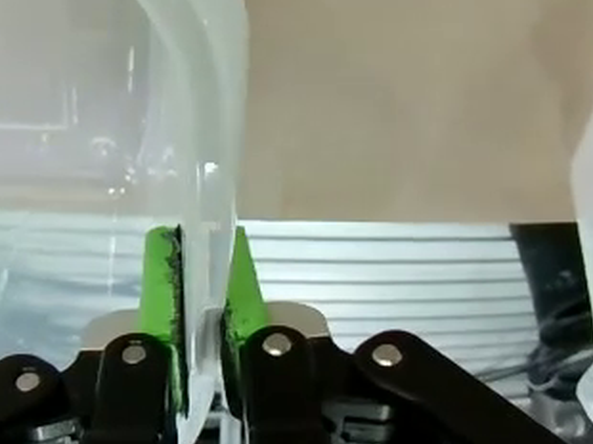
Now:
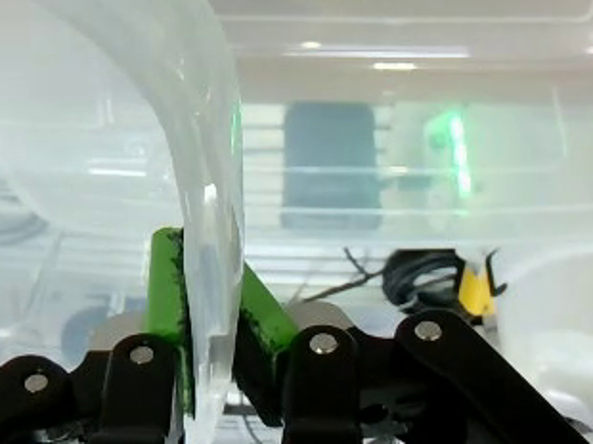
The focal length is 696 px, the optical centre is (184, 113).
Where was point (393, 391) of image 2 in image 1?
on the gripper
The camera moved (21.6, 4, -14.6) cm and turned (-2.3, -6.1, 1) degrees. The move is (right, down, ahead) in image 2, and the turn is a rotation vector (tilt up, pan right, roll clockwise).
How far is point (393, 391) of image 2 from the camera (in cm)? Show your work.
Match in image 1: it moves with the camera, so can't triangulate
Depth ≈ 10.2 cm
